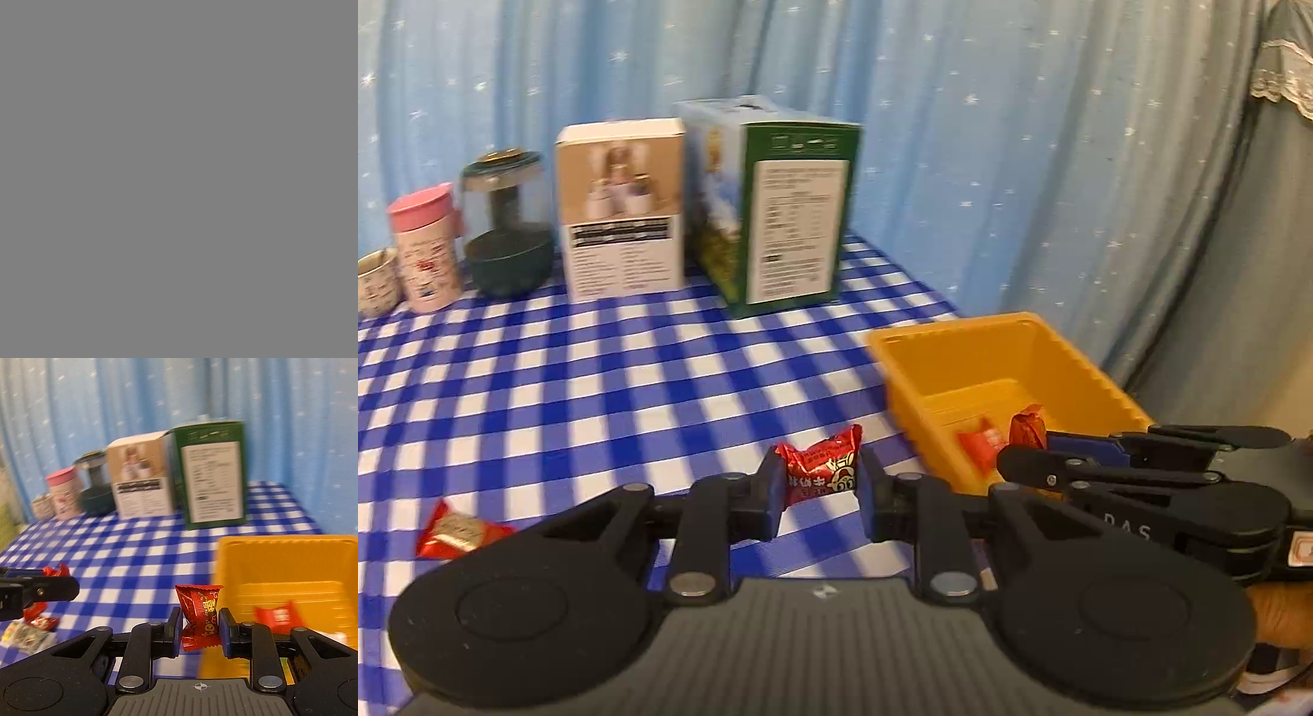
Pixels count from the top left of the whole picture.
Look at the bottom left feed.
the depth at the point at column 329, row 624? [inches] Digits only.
9.2
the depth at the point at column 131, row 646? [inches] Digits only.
2.9
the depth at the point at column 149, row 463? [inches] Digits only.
19.4
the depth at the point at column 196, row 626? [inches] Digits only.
5.0
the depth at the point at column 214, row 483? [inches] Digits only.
16.5
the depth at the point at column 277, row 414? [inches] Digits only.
23.4
